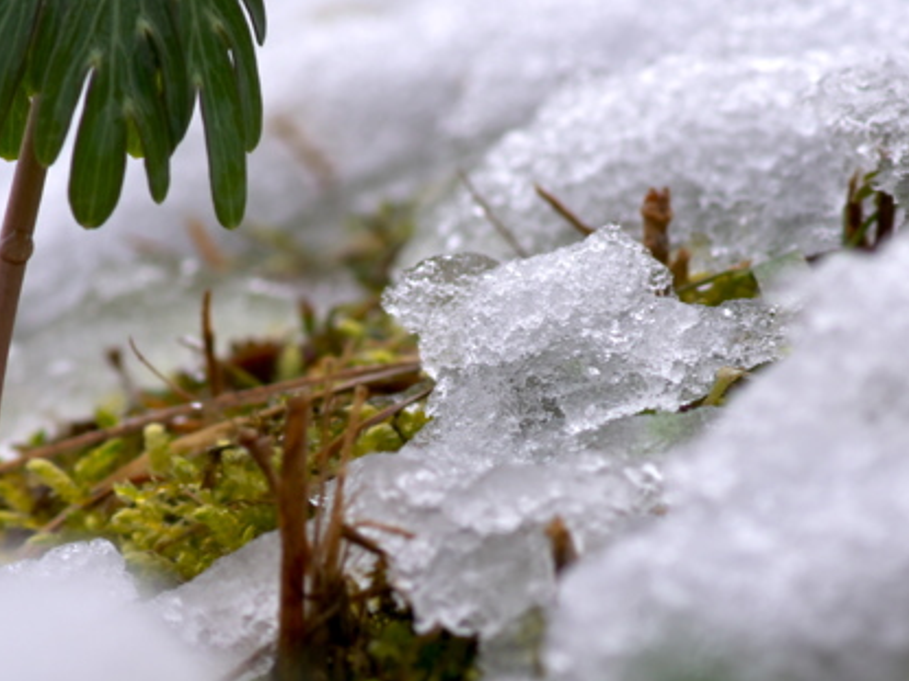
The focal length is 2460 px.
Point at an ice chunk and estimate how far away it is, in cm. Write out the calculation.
Position in the image: (539, 432)
Opposite edges: (426, 625), (638, 244)
Apparent size = √((638 - 426)² + (625 - 244)²) = 436 px
Real size ≈ 3.6 cm
Depth = focal length · real size / apparent size = 2460 · 3.6 / 436 = 20.3 cm
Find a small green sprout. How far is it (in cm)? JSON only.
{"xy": [134, 20], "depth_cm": 19.1}
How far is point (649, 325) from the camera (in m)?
0.207
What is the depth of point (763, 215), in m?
0.226
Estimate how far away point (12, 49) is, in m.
0.193
